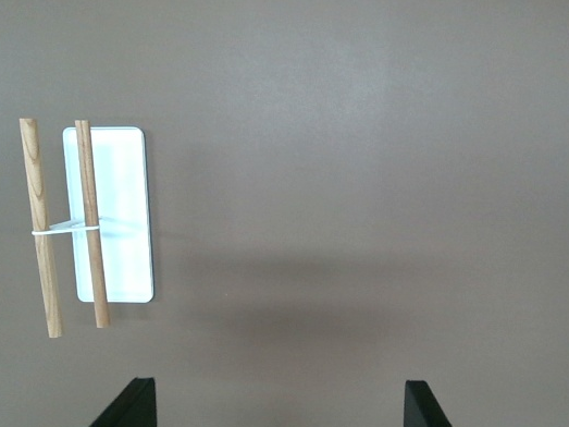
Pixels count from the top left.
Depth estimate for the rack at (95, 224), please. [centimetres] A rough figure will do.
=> 49 centimetres
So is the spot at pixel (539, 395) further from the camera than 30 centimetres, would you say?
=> yes
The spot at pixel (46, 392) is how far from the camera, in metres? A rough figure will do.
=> 0.64 metres
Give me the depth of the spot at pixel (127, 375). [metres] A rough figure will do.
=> 0.62 metres
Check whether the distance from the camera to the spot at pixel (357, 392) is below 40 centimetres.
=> no
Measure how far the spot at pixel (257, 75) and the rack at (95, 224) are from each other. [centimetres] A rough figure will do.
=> 27 centimetres
